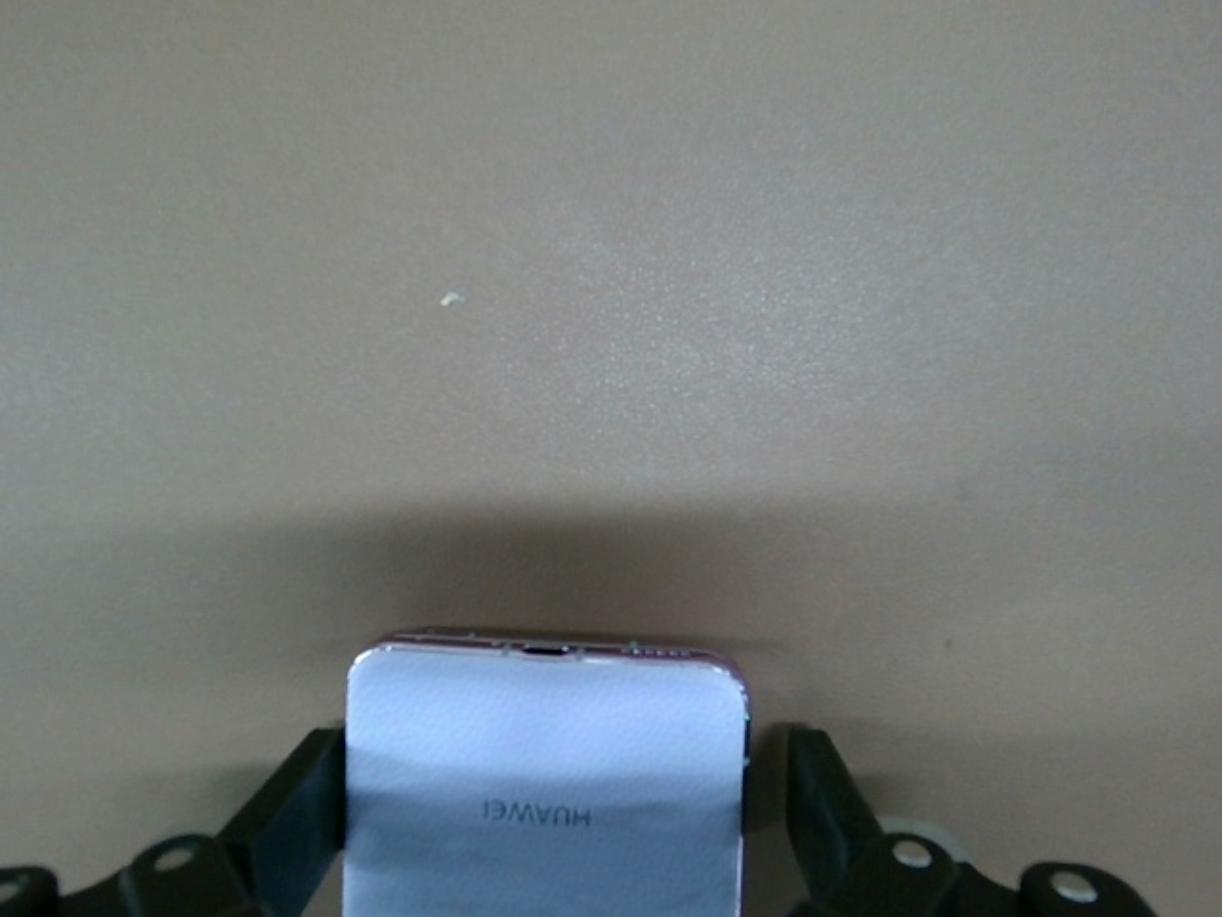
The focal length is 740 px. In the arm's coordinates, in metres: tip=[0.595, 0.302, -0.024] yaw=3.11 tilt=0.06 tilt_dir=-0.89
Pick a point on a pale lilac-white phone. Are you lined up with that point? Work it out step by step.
Pale lilac-white phone: at (537, 778)
Going straight down, the gripper lands at: (570, 746)
Gap right in the picture ≈ -0.002 m
Gap up in the picture ≈ 0.007 m, after correcting for the viewing angle (in raw pixels, the point is below the landing spot)
Picture right, in the arm's axes = (cos(yaw), sin(yaw)) = (cos(3.11), sin(3.11)) = (-1.000, 0.032)
Picture up, in the arm's axes = (-sin(yaw), cos(yaw)) = (-0.032, -1.000)
Move = gap right × picture right + gap up × picture up = -0.002 × (-1.000, 0.032) + 0.007 × (-0.032, -1.000) = (0.002, -0.007) m
Goal = tip + move = (0.595, 0.302) + (0.002, -0.007) = (0.597, 0.295) m
Length of the move = √(0.002² + (-0.007)²) = 0.007 m
Lined up (within 0.02 m)? 0.007 < 0.02, so yes
